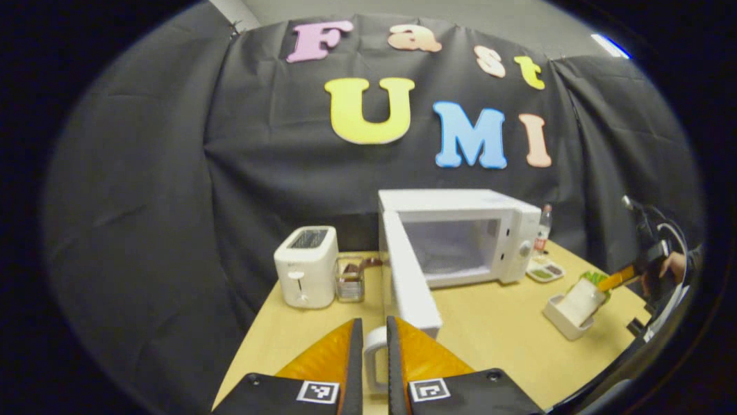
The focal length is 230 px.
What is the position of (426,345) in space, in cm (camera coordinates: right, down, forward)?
(3.0, 7.9, 9.0)

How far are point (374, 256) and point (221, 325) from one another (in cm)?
73.5

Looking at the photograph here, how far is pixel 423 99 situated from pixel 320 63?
46.9 centimetres

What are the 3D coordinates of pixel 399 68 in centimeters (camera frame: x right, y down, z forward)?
(13.1, -68.4, 77.4)

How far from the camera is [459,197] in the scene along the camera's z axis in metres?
0.643

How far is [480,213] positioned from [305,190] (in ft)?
1.938

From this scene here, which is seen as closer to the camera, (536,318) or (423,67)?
(536,318)

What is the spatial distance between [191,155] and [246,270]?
587mm

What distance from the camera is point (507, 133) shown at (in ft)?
2.793

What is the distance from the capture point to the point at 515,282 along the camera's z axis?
1.825 ft

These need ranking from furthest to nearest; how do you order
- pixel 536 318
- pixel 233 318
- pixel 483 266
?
1. pixel 233 318
2. pixel 483 266
3. pixel 536 318

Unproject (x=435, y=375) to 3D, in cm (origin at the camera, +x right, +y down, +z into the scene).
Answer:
(2.9, 7.9, 6.5)

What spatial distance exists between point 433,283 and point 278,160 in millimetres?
714

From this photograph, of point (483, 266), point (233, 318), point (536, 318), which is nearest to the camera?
point (536, 318)

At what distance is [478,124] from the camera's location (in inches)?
32.98

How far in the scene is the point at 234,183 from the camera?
760 millimetres

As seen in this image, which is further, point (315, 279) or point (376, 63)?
point (376, 63)

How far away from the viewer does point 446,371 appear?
0.066 metres

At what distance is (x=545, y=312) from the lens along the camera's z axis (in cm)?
37.3

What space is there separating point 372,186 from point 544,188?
89.7cm

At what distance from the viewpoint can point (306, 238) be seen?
58.5cm

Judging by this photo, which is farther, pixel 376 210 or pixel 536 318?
pixel 376 210

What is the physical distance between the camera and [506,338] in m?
0.339
